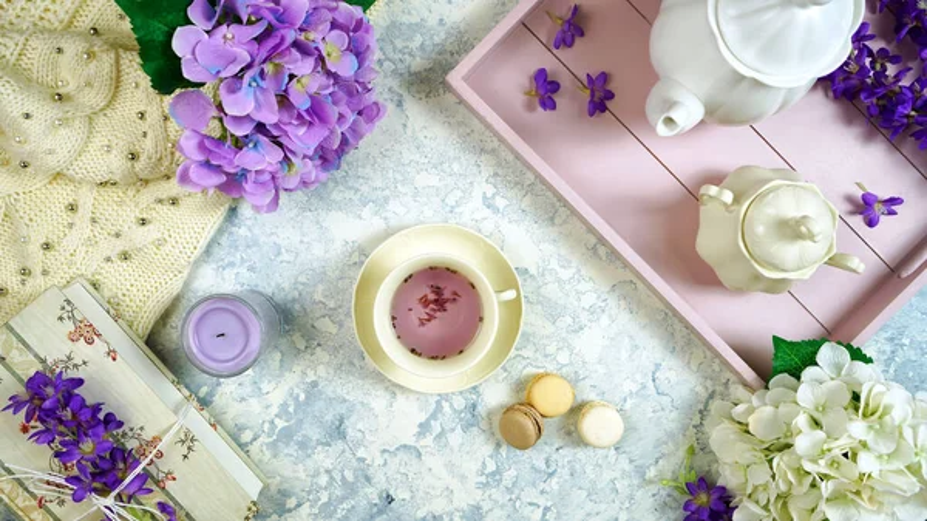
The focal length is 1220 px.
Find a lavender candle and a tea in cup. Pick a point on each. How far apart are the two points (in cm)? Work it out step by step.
Lavender candle: pixel (229, 331), depth ≈ 98.7 cm
Tea in cup: pixel (438, 316), depth ≈ 102.7 cm
Offset in the image plane ≈ 16.9 cm
Depth offset = 102.7 - 98.7 = 4.0 cm
Straight-line distance = √(offset in the image plane² + depth offset²) = √(16.9² + 4.0²) = 17.4 cm
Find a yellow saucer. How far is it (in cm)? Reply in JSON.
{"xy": [448, 246], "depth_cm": 101.0}
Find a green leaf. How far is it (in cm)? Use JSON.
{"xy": [805, 354], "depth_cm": 97.6}
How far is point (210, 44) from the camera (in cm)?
79.3
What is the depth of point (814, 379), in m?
0.949
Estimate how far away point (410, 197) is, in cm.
102.8
